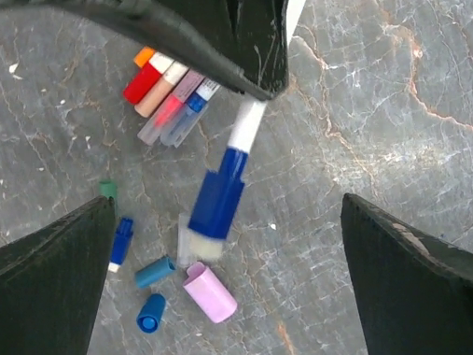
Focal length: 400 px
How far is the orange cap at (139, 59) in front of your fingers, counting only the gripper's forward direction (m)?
0.146 m

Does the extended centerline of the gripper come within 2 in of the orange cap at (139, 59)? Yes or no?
no

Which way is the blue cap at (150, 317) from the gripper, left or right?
left

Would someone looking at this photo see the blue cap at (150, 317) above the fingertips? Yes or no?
no

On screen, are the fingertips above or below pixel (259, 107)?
below

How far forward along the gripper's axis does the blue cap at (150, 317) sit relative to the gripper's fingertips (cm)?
1.2 cm

